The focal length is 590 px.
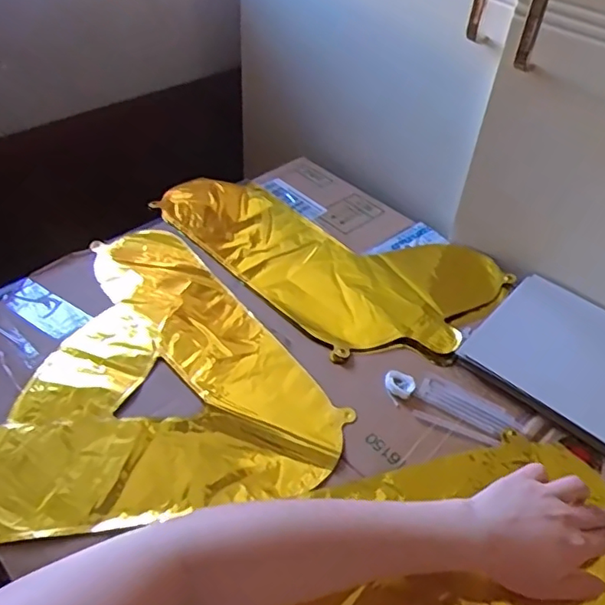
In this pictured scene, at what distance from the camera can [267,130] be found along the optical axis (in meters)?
1.135

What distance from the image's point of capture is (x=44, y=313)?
0.620m

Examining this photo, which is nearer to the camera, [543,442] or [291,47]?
[543,442]

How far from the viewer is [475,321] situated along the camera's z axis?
2.118 ft

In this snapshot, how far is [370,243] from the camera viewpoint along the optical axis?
742mm

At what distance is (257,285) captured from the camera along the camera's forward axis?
66.5 cm

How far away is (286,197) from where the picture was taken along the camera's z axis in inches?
31.15

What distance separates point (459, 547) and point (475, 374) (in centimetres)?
23.1

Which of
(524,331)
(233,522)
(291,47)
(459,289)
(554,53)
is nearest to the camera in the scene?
(233,522)

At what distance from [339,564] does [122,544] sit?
0.137m

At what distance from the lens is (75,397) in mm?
537

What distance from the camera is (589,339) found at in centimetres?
61.8

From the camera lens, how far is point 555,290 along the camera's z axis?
662 mm

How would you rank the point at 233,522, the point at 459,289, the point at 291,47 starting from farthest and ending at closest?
the point at 291,47, the point at 459,289, the point at 233,522

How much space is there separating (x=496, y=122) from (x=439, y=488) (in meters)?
0.386

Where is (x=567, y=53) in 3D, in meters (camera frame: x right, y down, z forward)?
(0.247, -0.232, 0.559)

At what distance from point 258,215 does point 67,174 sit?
1.692ft

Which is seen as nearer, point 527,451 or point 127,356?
point 527,451

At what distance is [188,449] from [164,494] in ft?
0.143

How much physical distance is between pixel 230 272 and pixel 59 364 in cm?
21.4

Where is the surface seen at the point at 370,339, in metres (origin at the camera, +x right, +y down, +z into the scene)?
(0.070, 0.038, 0.608)

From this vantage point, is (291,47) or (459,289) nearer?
(459,289)

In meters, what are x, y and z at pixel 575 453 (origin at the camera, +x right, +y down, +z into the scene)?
(0.244, 0.135, 0.528)
